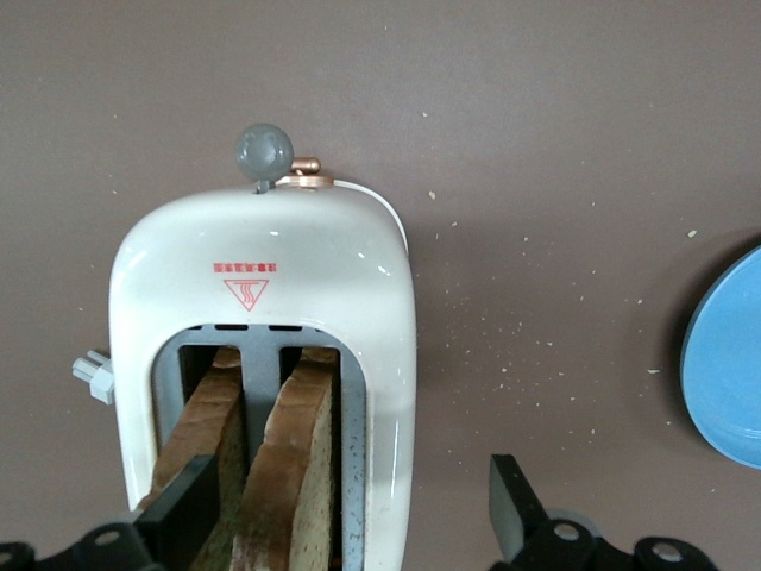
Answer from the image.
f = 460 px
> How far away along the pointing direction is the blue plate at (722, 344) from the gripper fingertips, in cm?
19.1 cm ahead.
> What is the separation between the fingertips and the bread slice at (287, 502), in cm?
3.2 cm away.
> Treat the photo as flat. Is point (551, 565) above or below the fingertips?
Point (551, 565) appears below the fingertips in the photo.
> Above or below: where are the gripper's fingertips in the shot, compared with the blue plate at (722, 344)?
In the shot, the gripper's fingertips are below the blue plate at (722, 344).
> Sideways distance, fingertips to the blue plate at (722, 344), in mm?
Approximately 272 mm right.
